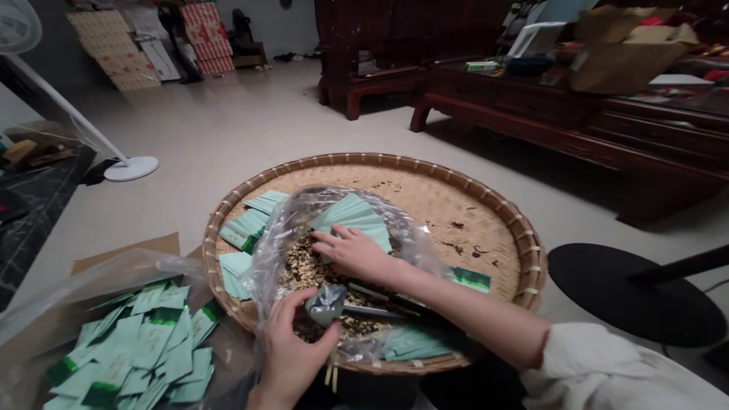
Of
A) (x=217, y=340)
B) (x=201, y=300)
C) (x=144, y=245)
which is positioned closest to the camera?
(x=217, y=340)

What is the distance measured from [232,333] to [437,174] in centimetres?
69.0

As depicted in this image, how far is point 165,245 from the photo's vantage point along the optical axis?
56.9 centimetres

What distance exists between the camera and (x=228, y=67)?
3541mm

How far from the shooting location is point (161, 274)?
18.38 inches

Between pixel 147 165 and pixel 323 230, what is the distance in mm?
1745

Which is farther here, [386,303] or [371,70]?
[371,70]

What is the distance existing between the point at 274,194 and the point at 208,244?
0.903 ft

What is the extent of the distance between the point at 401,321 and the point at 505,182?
181.4cm

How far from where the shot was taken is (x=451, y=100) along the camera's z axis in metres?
1.510

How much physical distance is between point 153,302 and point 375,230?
1.819 ft

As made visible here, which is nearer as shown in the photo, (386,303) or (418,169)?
(386,303)

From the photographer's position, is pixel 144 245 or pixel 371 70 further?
pixel 371 70

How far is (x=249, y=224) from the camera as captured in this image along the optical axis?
525 mm

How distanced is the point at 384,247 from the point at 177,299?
48.2 centimetres

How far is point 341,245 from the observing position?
15.16 inches

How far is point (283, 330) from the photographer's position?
26.3cm

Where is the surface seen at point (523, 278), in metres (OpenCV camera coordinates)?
(0.260, 0.163, 0.489)

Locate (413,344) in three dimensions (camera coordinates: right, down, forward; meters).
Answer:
(0.061, 0.251, 0.363)

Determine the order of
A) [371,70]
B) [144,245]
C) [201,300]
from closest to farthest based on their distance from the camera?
[201,300] → [144,245] → [371,70]

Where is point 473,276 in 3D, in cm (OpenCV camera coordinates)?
(19.5, 17.6, 51.7)

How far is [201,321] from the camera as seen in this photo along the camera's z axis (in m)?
0.418

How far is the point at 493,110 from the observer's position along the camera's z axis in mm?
1365
